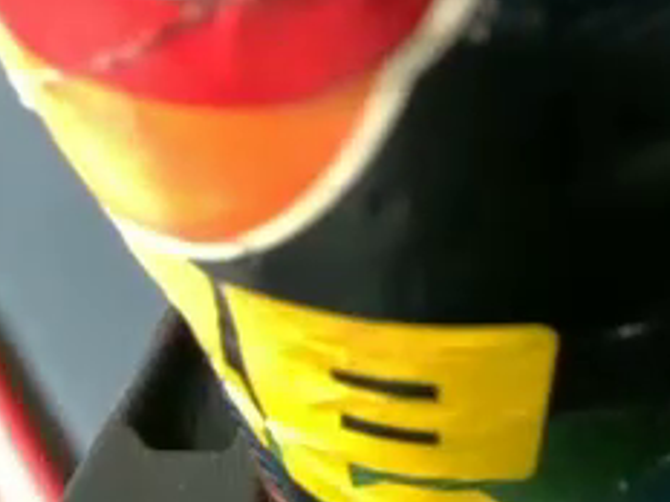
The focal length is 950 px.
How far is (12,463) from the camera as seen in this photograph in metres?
0.26

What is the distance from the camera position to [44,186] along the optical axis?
32.5 centimetres

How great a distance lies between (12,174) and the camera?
0.33 meters

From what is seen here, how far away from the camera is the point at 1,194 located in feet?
1.07

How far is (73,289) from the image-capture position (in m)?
0.30
